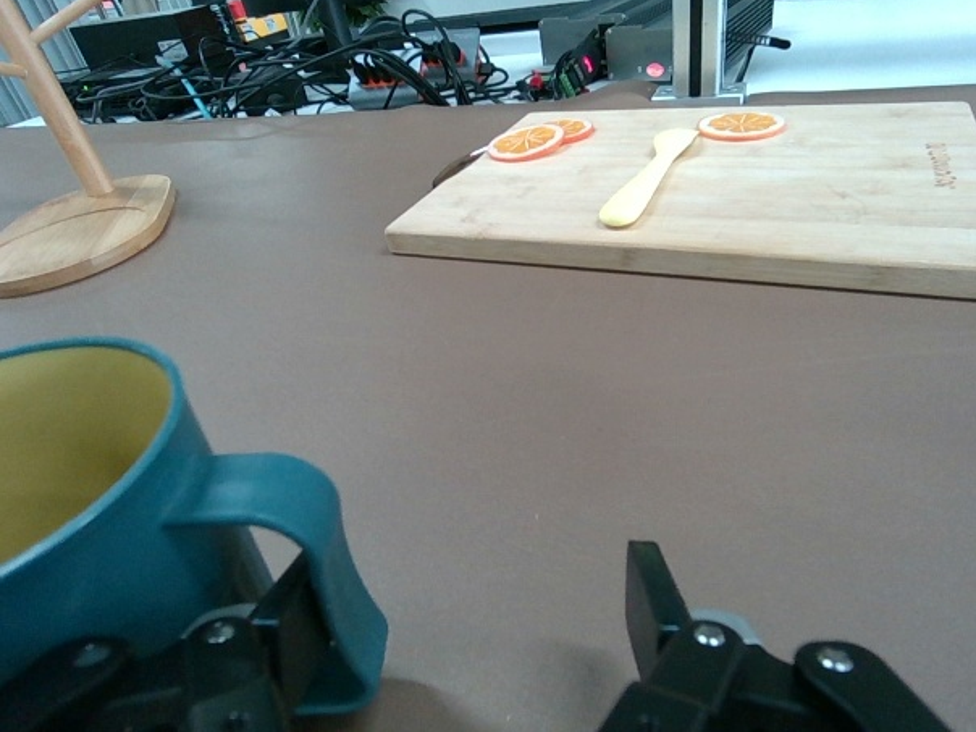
The cup located at [126, 542]: how do the jaws need to move on all three axes to get there in m? Digits only. Use signs: + is right and down and forward.
[-0.060, -0.032, -0.050]
